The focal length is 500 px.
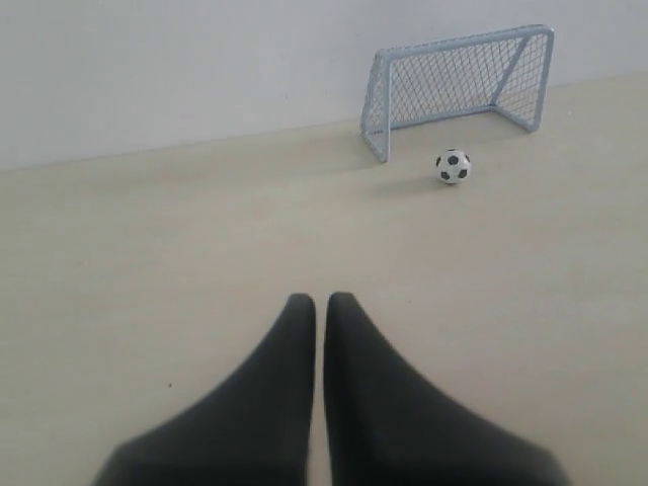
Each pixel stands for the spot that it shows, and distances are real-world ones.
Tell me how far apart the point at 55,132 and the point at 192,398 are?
0.453 m

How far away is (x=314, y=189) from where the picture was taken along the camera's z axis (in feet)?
1.786

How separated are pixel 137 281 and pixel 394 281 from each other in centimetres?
22.1

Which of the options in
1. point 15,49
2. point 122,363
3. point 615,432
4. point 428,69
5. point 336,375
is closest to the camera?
point 336,375

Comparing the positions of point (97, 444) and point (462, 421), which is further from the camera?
point (97, 444)

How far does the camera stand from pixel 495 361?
13.00 inches

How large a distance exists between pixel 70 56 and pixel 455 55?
46.5 centimetres

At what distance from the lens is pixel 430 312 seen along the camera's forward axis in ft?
1.225

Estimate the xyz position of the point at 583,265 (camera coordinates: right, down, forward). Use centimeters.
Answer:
(21.0, 3.6, 40.3)

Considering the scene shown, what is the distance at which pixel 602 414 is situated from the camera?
29.2cm

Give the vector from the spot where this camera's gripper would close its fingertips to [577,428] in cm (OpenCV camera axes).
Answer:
(14.4, 8.7, 16.7)

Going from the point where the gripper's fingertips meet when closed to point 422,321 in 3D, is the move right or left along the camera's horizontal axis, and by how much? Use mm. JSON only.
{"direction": "right", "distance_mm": 72}

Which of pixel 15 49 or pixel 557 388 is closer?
pixel 557 388

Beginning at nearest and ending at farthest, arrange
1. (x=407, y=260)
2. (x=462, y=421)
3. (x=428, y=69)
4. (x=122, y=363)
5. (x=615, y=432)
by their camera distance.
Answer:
1. (x=462, y=421)
2. (x=615, y=432)
3. (x=122, y=363)
4. (x=407, y=260)
5. (x=428, y=69)

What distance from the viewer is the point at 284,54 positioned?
2.053 feet

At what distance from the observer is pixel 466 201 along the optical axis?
498 mm

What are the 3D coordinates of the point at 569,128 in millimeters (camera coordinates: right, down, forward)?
(303, -113, 617)

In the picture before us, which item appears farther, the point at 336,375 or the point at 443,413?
the point at 336,375

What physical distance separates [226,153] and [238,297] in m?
0.287

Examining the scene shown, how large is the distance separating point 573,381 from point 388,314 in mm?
127

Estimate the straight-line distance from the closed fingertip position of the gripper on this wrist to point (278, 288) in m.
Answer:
0.296

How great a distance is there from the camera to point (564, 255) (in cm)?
41.5

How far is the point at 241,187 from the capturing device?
1.848 feet

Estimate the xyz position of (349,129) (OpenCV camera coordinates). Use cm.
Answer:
(3.8, -12.4, 67.5)

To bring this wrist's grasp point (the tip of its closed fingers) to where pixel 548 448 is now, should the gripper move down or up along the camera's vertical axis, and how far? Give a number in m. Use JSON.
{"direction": "down", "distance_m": 0.094}

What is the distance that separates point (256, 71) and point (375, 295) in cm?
36.5

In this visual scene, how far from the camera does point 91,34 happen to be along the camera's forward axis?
1.874 ft
